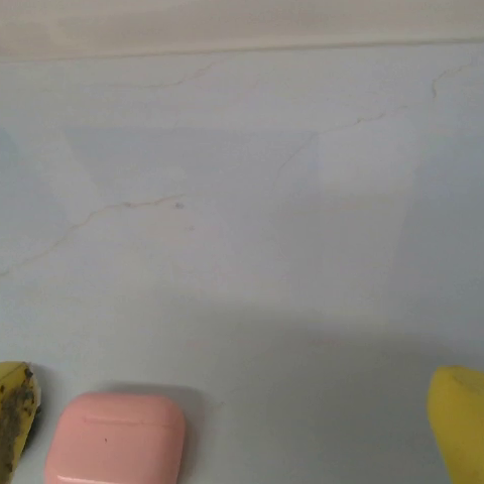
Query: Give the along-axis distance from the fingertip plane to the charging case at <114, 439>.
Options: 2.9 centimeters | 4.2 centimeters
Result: 4.2 centimeters
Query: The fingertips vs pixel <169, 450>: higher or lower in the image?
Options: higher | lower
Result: higher
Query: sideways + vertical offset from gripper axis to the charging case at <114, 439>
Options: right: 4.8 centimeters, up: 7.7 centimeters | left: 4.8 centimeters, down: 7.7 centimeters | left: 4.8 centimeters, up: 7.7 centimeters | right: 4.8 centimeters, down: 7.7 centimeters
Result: left: 4.8 centimeters, down: 7.7 centimeters
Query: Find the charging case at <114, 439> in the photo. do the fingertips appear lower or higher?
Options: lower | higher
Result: higher
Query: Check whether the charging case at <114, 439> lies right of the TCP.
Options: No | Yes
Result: No
